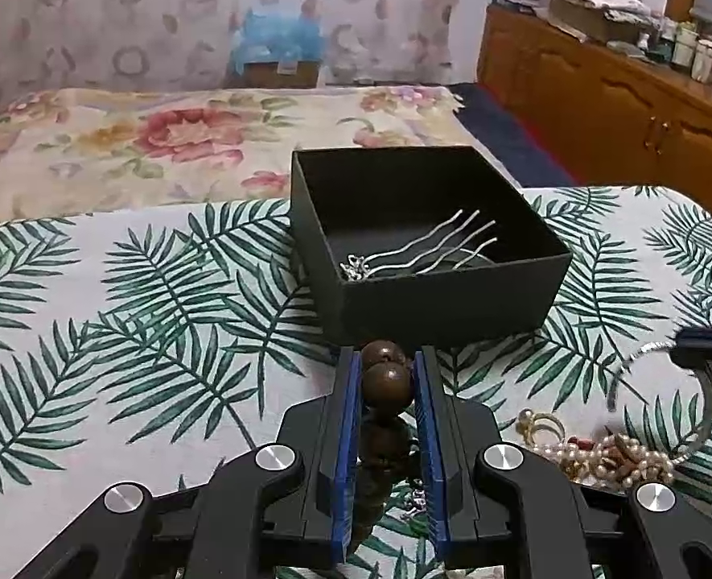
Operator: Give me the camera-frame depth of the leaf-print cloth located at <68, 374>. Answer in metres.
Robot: 0.22 m
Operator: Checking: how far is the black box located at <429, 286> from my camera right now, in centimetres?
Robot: 23 cm
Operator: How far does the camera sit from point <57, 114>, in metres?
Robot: 1.05 m
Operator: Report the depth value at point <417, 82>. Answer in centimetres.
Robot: 210 cm
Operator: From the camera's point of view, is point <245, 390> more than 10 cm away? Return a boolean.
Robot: True
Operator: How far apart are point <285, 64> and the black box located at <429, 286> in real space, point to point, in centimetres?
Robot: 181 cm
